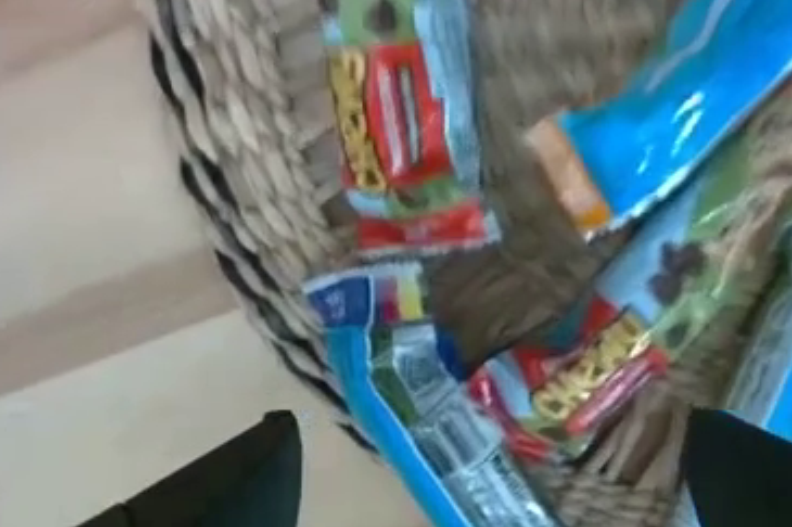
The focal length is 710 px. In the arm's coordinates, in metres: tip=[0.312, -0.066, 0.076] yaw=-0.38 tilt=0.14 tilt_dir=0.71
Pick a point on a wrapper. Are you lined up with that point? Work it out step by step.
Wrapper: at (437, 439)
Going straight down, the gripper lands at: (462, 318)
Gap right in the image ≈ -0.008 m
Gap up in the image ≈ -0.023 m
Image right, in the arm's axes = (cos(yaw), sin(yaw)) = (cos(-0.38), sin(-0.38)) = (0.929, -0.371)
Image up, in the arm's axes = (-sin(yaw), cos(yaw)) = (0.371, 0.929)
Move = gap right * image right + gap up * image up = -0.008 * (0.929, -0.371) + (-0.023) * (0.371, 0.929) = (-0.016, -0.018) m
Goal = tip + move = (0.312, -0.066) + (-0.016, -0.018) = (0.296, -0.084) m
Distance to move = sqrt((-0.016)^2 + (-0.018)^2) = 0.024 m
Lined up (within 0.02 m)? 0.024 >= 0.02, so no
